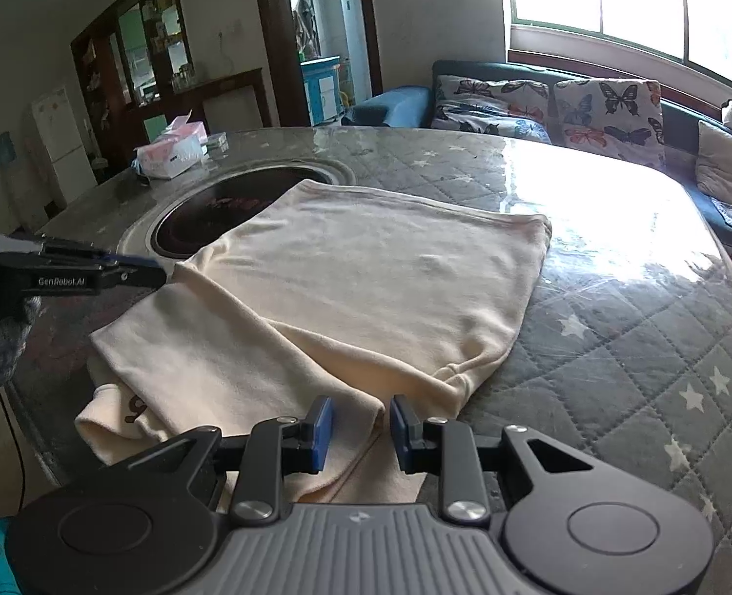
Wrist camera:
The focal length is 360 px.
How far from the camera would you say the cream garment at 359,291 is? I need it in millimetres.
around 258 mm
How far from the camera would you say the quilted table at 627,330 is? I need it in millimetres.
around 207 mm
How far from the camera would you say pixel 475,66 is? I need it in millimetres.
around 1653 mm
How far from the camera would you say pixel 338,414 is? I need it in millimetres.
around 157 mm
